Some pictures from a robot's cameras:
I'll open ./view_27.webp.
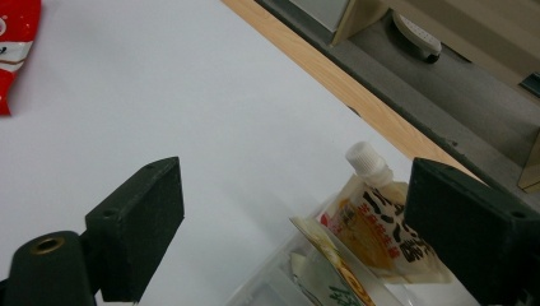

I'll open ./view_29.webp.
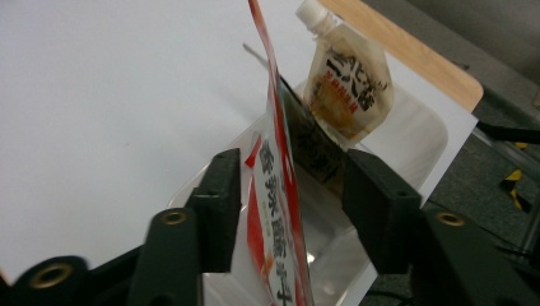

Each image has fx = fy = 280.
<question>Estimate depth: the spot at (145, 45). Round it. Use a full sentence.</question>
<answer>The estimated depth of the spot at (145, 45) from the camera is 14 inches.</answer>
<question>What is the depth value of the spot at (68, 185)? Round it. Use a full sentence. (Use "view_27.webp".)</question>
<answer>The camera is separated from the spot at (68, 185) by 11 inches.</answer>
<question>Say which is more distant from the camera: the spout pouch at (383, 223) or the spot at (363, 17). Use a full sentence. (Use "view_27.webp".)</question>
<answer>Comparing how far the spout pouch at (383, 223) and the spot at (363, 17) are from the camera, the farther is the spot at (363, 17).</answer>
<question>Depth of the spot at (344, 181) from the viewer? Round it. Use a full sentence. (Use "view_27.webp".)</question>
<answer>The estimated depth of the spot at (344, 181) from the camera is 14 inches.</answer>
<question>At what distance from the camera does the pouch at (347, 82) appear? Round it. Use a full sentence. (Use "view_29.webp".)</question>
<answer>From where the picture was taken, the pouch at (347, 82) is about 9 inches away.</answer>
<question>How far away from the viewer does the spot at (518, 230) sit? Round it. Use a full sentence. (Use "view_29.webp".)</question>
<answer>The spot at (518, 230) is at a depth of 40 inches.</answer>
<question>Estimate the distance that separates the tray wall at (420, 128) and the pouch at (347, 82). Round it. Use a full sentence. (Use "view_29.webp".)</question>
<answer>Going straight from the tray wall at (420, 128) to the pouch at (347, 82) covers 4 inches.</answer>
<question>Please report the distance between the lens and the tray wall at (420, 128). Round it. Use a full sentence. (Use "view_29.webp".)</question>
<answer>Relative to the camera, the tray wall at (420, 128) sits at a depth of 10 inches.</answer>
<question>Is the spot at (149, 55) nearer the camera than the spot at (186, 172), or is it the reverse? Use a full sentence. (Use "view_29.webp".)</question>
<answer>Of the spot at (149, 55) and the spot at (186, 172), the camera is closer to the spot at (186, 172).</answer>
